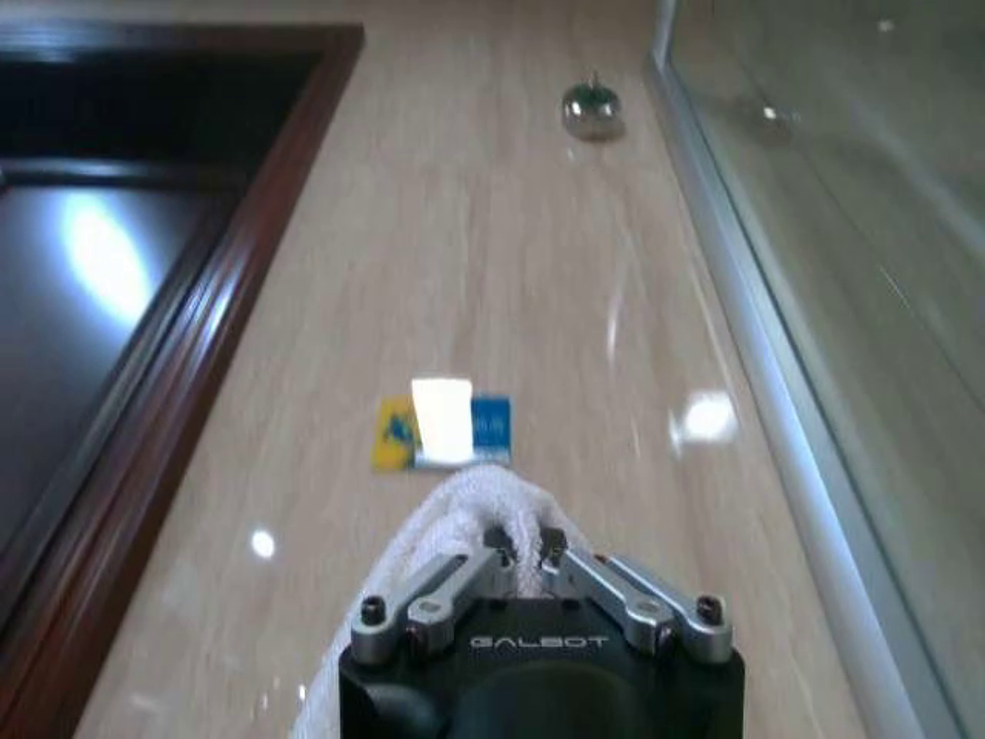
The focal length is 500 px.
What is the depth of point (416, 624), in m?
0.127
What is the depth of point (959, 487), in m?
0.380
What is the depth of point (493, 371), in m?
0.487
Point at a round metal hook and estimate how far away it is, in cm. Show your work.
Location: (590, 105)
Opposite edges: (563, 112), (621, 107)
Size in pixels = √((621 - 563)² + (112 - 107)²) = 58 px
True size ≈ 8.9 cm
Distance from the camera = focal length × true size / size in pixels = 500 × 8.9 / 58 = 76.7 cm
